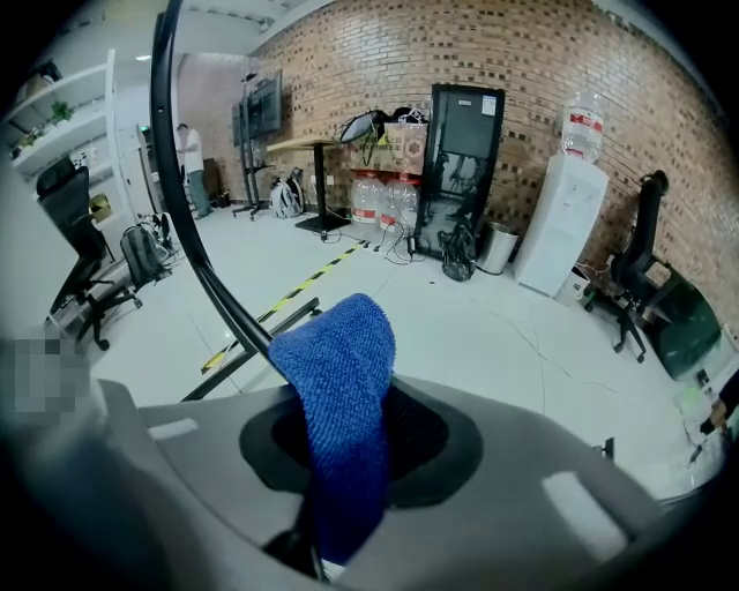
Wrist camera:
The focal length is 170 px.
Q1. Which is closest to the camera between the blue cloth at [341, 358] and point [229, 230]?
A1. the blue cloth at [341, 358]

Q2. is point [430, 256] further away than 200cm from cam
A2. no

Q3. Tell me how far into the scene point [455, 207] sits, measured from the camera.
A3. 87.3cm

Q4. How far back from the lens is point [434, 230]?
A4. 100.3cm

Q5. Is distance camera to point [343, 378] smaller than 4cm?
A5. no

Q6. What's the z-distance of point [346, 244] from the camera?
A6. 122.5cm

